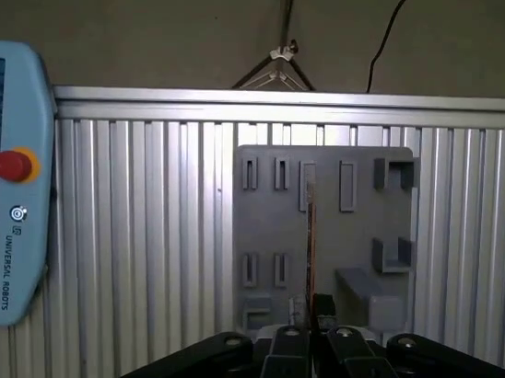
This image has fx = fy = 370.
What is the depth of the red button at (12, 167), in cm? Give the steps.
Actual span ≈ 2.9 cm
Edges: (12, 151), (12, 180)
Span in the image = 180 − 151 = 29 px
Depth = focal length × actual span ÷ span in the image = 370 × 2.9 ÷ 29 = 37.0 cm
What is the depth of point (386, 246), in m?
0.431
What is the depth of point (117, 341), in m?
0.433
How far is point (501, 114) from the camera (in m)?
0.438
